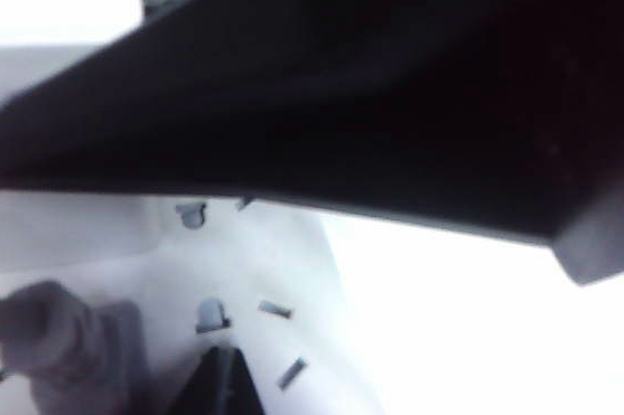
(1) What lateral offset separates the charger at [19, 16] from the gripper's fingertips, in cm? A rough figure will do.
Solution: 2 to the left
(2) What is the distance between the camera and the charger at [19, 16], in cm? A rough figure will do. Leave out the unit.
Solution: 5
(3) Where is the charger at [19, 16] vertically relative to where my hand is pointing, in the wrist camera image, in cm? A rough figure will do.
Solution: 7 up
